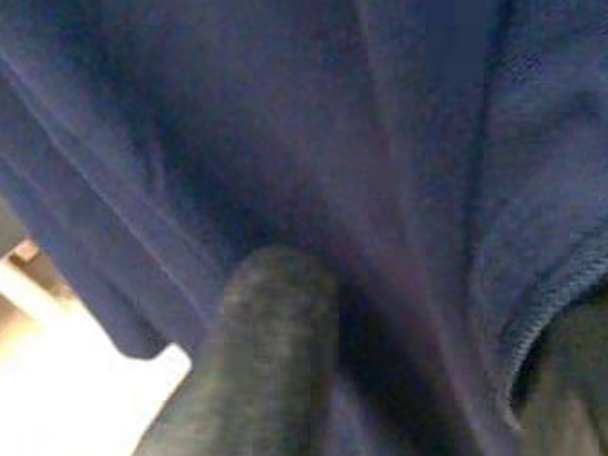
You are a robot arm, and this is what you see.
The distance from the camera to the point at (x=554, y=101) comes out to 0.07 meters.
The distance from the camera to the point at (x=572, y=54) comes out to 0.07 meters.
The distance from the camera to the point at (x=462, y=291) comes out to 0.09 meters.
